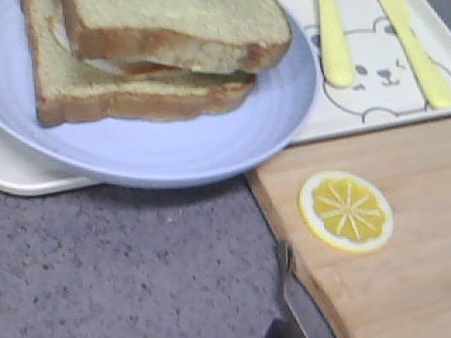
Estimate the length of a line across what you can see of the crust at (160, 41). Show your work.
True size ≈ 12.2 cm
Edges: (64, 18), (269, 67)
Apparent size = sqrt((269 - 64)^2 + (67 - 18)^2) = 211 px
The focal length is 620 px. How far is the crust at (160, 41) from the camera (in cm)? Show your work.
Distance from the camera = focal length * true size / apparent size = 620 * 12.2 / 211 = 35.8 cm
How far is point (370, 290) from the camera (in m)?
0.34
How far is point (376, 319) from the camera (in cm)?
33.5
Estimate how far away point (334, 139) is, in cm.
40.8
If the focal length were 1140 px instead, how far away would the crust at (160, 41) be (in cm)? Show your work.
Distance from the camera = focal length * true size / apparent size = 1140 * 12.2 / 211 = 65.9 cm
